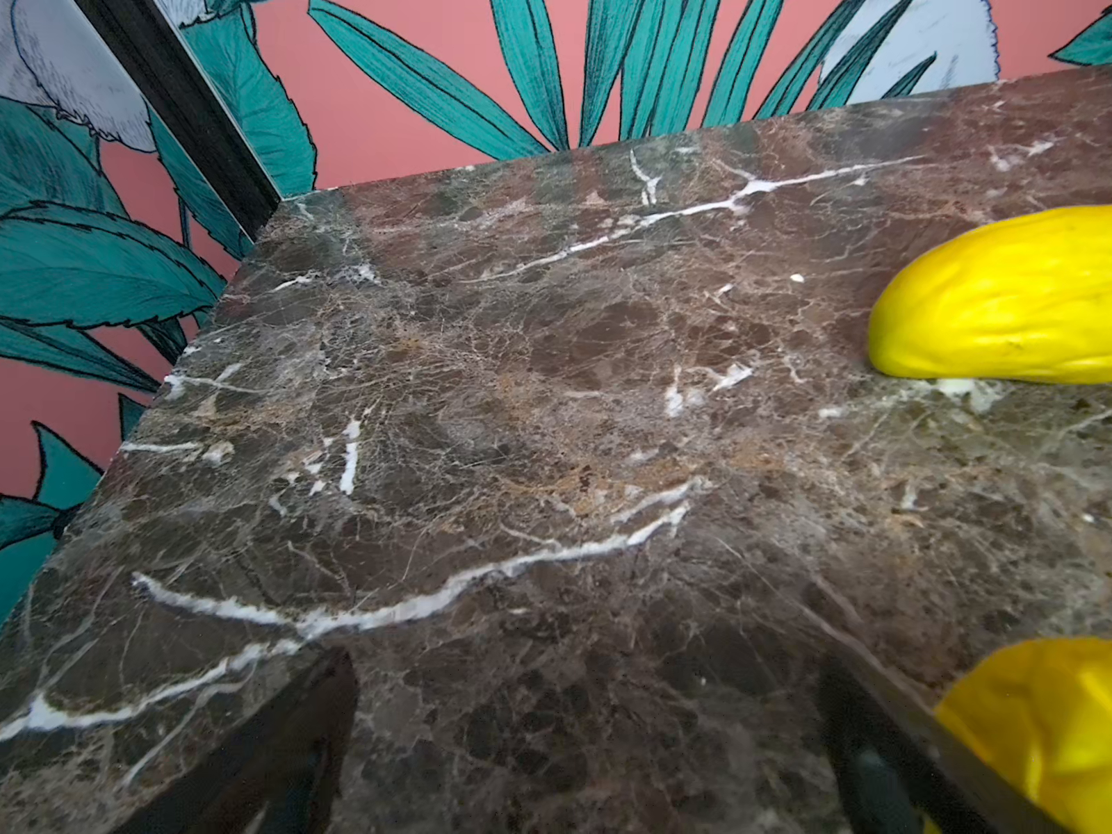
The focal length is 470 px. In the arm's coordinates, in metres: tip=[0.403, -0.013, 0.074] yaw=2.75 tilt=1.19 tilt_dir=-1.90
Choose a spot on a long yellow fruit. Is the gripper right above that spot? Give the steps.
Long yellow fruit: pixel (1086, 293)
Going straight down, the gripper lands at: (613, 727)
Error right in the image ≈ 0.169 m
Error up in the image ≈ 0.103 m
Image right, in the arm's axes = (cos(yaw), sin(yaw)) = (cos(2.75), sin(2.75)) = (-0.924, 0.382)
Image up, in the arm's axes = (-sin(yaw), cos(yaw)) = (-0.382, -0.924)
Move = error right × image right + error up × image up = 0.169 × (-0.924, 0.382) + 0.103 × (-0.382, -0.924) = (-0.196, -0.031) m
Goal = tip + move = (0.403, -0.013) + (-0.196, -0.031) = (0.207, -0.044) m
Distance to move = √((-0.196)² + (-0.031)²) = 0.198 m
Lined up (within 0.02 m)? 0.198 ≥ 0.02, so no
